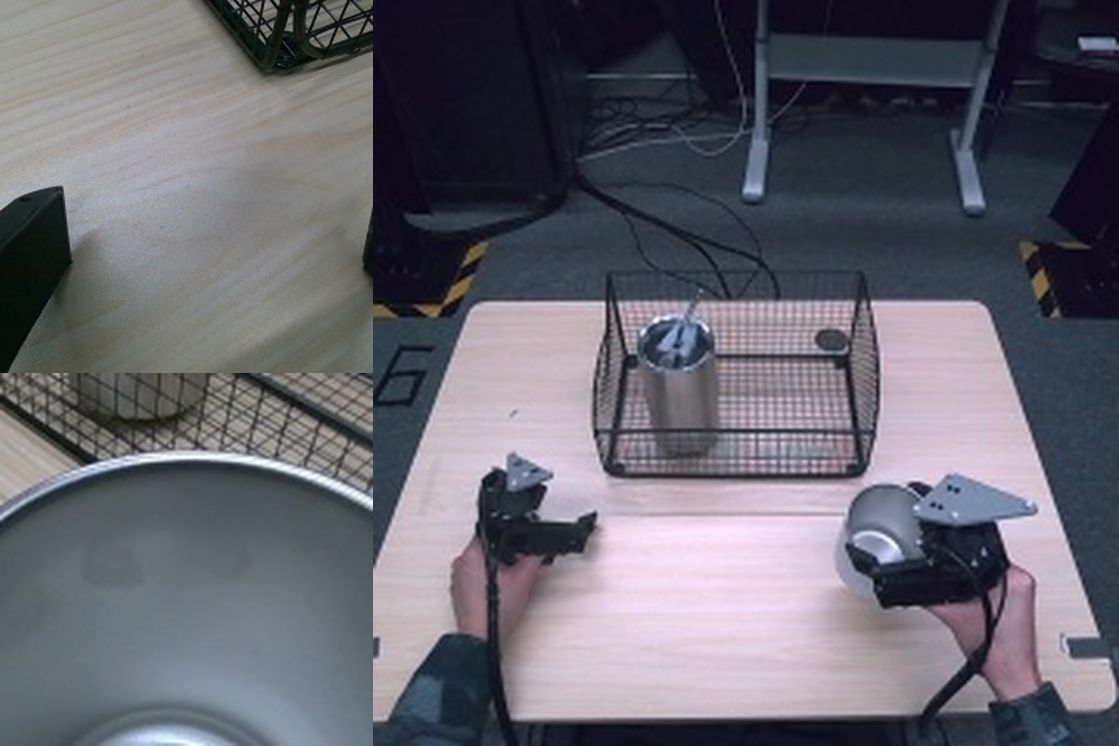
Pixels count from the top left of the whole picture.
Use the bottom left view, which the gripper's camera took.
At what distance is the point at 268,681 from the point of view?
10.2cm

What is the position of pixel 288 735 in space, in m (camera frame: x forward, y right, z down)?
(0.102, 0.016, 0.029)

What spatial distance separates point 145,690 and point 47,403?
312 millimetres

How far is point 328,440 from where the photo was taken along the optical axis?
1.268 feet

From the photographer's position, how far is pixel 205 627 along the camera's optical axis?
3.97 inches

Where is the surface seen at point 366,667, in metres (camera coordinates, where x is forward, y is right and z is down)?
(0.093, 0.026, 0.016)

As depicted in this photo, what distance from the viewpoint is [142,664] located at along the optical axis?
0.335 feet

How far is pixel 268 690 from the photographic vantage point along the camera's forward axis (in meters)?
0.10

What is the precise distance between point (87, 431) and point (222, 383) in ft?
0.34

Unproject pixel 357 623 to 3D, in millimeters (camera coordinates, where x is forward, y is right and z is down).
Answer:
(93, 25, 9)

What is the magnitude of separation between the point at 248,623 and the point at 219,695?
0.01 meters

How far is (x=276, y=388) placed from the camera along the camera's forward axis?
23.6 cm

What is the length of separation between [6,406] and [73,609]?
0.31m

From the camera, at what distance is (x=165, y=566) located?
9.6cm

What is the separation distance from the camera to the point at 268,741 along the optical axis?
10.5cm

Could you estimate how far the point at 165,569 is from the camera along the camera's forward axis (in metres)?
0.10
